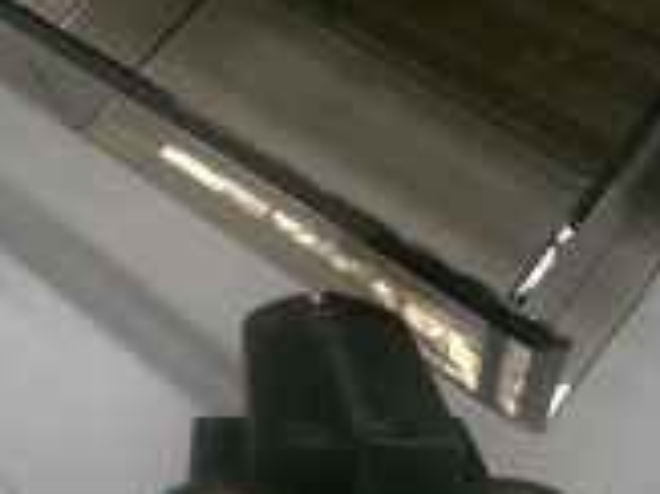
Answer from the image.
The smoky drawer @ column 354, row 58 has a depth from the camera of eighteen centimetres.
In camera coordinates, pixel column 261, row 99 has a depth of seventeen centimetres.
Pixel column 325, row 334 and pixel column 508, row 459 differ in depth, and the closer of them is pixel column 325, row 334.
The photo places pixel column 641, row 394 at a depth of fourteen centimetres.
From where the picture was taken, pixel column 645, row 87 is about seventeen centimetres away.
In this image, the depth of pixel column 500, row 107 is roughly seventeen centimetres.
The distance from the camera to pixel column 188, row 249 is sixteen centimetres.
